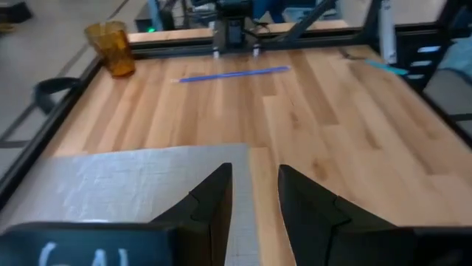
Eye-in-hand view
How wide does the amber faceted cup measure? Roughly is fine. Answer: The true width of the amber faceted cup is 7 cm.
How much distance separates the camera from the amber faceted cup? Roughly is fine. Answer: The amber faceted cup sits 54 cm from the camera.
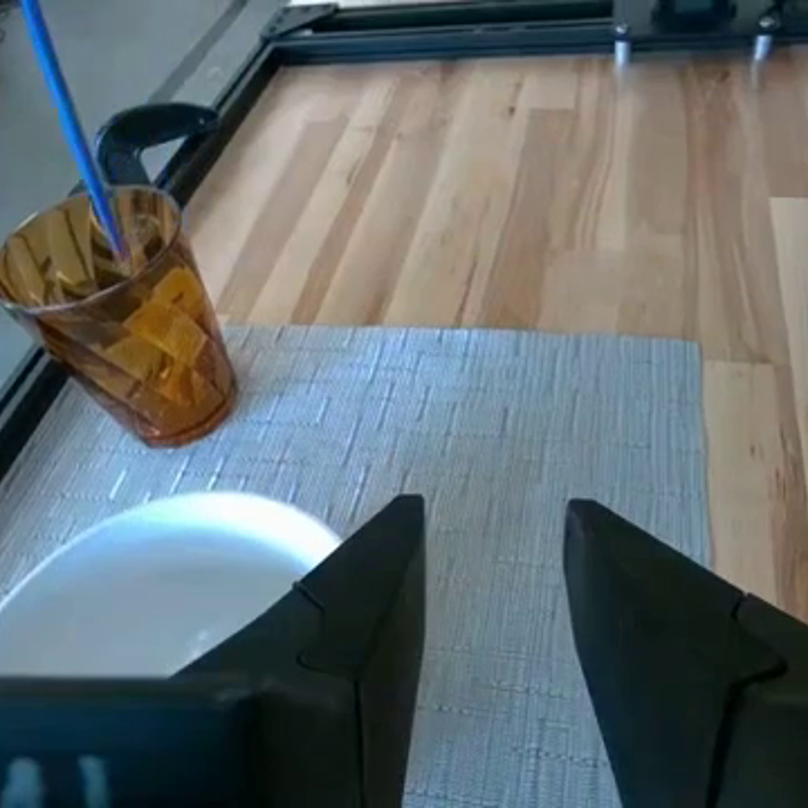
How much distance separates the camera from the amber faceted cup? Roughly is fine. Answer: The amber faceted cup sits 32 cm from the camera.
